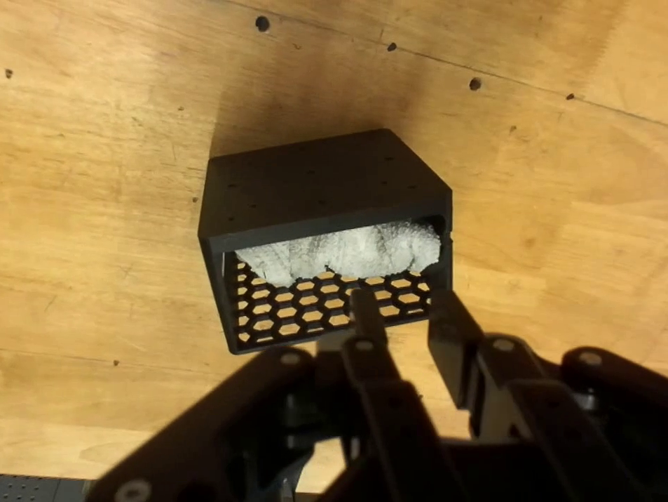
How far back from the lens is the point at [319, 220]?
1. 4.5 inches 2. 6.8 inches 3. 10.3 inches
3
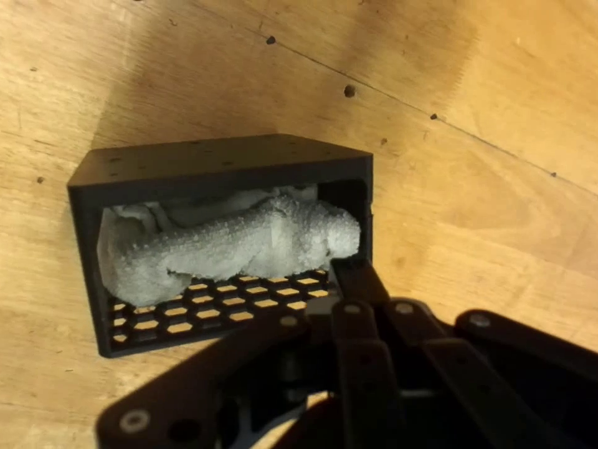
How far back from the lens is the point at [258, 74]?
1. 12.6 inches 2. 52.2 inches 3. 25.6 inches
1
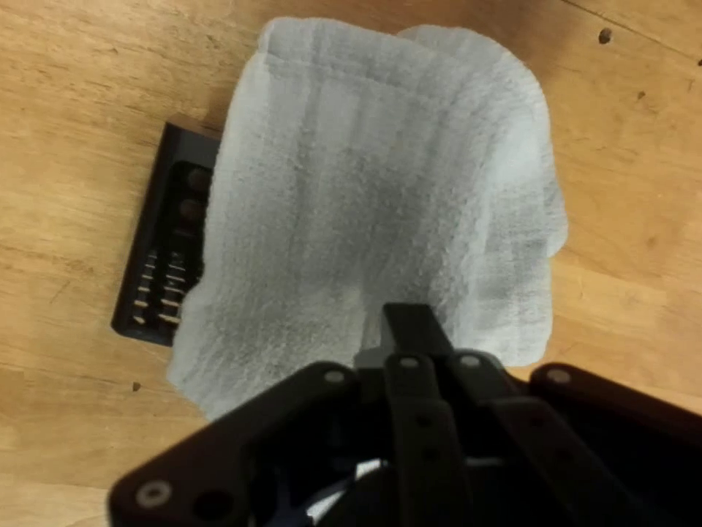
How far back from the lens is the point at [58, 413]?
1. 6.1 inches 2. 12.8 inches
2
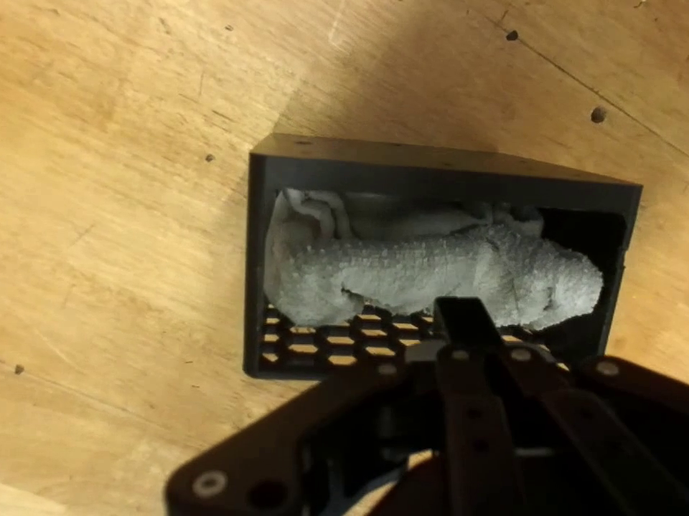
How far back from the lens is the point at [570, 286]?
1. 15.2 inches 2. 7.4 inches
2
